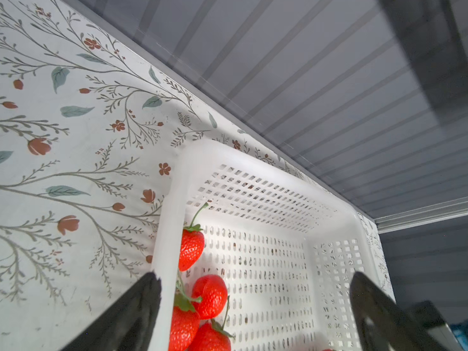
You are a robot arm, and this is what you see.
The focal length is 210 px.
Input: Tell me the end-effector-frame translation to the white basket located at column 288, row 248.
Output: Right 6.2 cm, down 20.9 cm and forward 20.9 cm
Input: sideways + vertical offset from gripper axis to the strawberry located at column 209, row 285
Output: Left 4.6 cm and down 12.3 cm
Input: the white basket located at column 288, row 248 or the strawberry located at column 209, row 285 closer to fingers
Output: The strawberry
